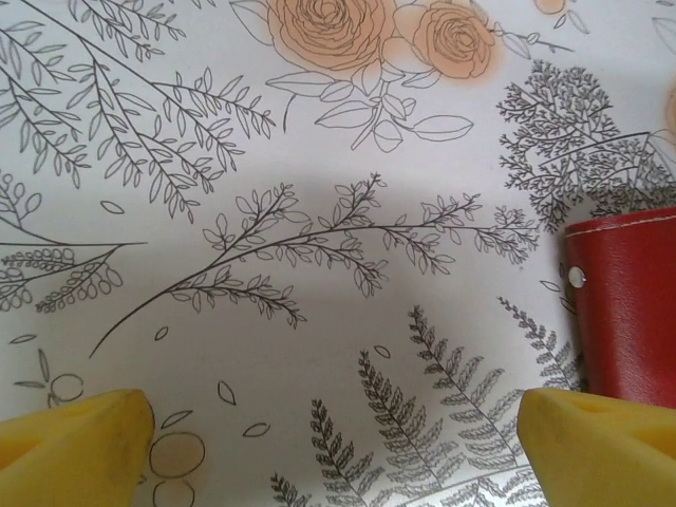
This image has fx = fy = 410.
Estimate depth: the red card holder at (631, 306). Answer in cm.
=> 11.8
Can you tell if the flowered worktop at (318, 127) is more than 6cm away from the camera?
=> Yes.
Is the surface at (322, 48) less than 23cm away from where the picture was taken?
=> Yes.
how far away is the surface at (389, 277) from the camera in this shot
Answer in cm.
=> 11.8
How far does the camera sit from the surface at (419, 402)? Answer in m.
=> 0.116
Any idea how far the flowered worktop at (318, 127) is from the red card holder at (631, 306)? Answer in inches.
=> 4.1
